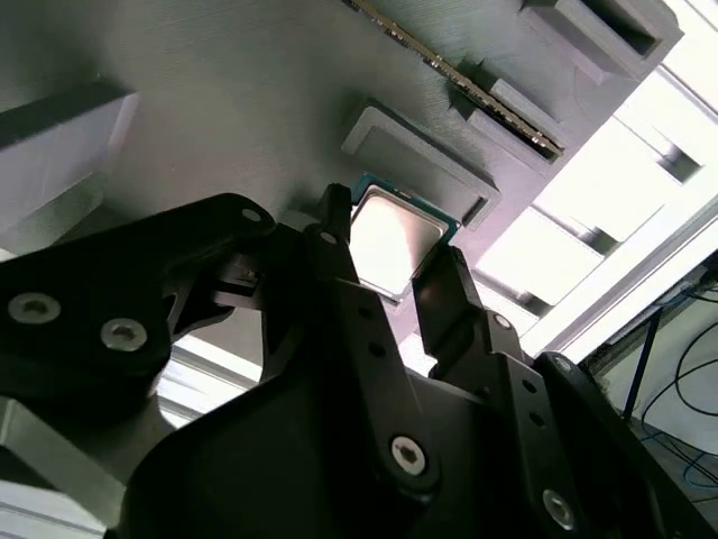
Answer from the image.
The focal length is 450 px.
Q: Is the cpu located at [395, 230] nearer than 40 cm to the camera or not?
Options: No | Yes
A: Yes
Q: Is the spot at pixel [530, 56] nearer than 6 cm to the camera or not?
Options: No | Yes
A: No
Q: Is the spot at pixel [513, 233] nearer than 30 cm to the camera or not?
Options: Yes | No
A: Yes
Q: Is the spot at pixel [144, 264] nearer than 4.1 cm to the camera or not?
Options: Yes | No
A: No
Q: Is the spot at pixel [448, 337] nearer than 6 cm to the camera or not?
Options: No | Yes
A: No
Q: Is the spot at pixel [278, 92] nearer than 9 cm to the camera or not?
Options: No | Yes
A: No
